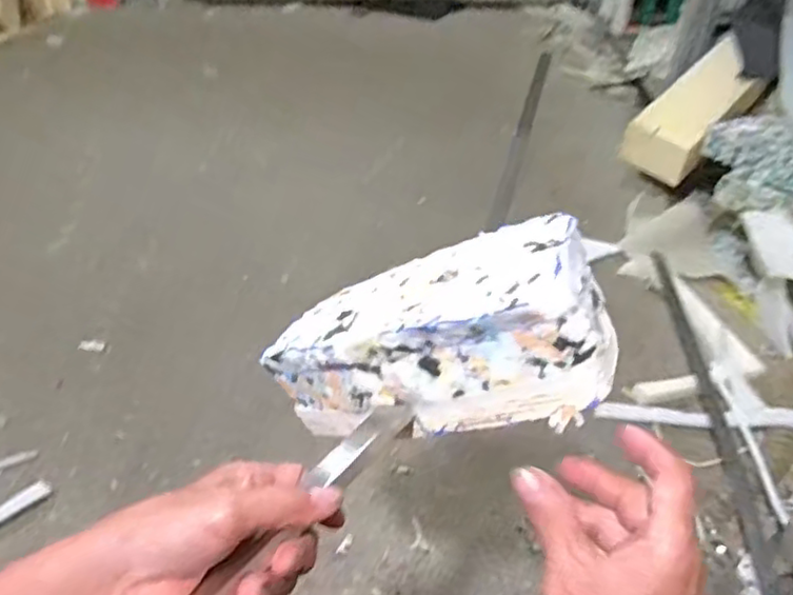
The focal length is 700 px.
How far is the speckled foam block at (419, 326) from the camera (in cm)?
43.8
